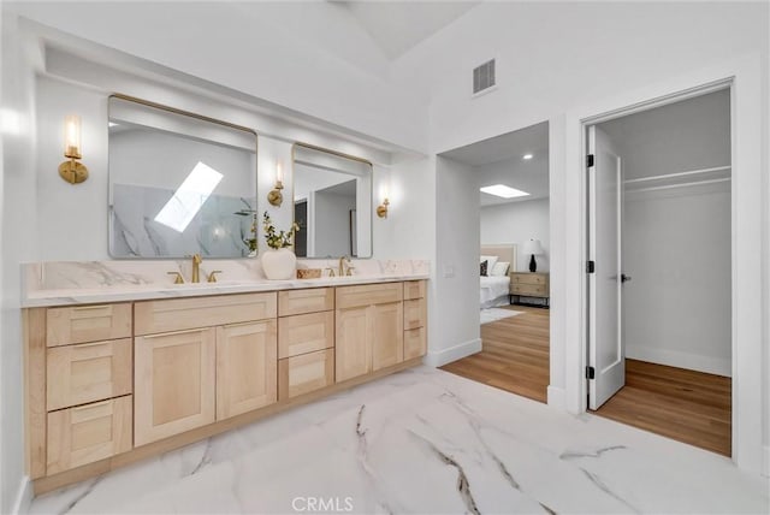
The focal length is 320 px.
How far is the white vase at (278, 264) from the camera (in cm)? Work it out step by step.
Edge pixels: (260, 264), (296, 264)
Real span ≈ 28.3 cm
Span in pixels = 296 - 260 = 36 px
Distance = focal length * real span / span in pixels = 320 * 28.3 / 36 = 251.6 cm
